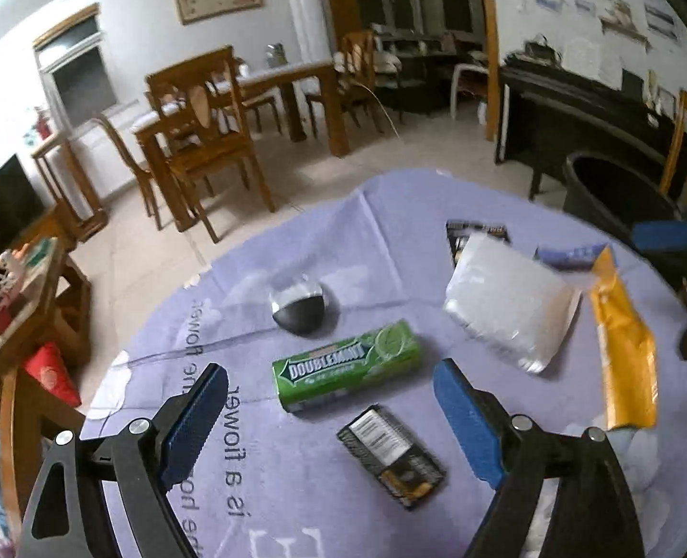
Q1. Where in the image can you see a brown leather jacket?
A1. I can't find the brown leather jacket in this picture.

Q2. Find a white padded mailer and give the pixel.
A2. x=512, y=303

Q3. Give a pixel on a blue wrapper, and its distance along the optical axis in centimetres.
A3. x=567, y=257, 20 cm

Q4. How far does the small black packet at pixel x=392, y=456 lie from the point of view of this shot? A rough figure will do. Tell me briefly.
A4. Looks like 13 cm.

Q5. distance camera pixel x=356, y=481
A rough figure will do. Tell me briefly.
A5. About 13 cm from the camera.

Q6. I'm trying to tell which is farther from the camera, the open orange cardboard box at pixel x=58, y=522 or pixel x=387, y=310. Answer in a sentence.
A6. I'd need a view that shows the open orange cardboard box, and this one doesn't.

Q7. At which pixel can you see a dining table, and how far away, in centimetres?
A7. x=293, y=72, 153 cm

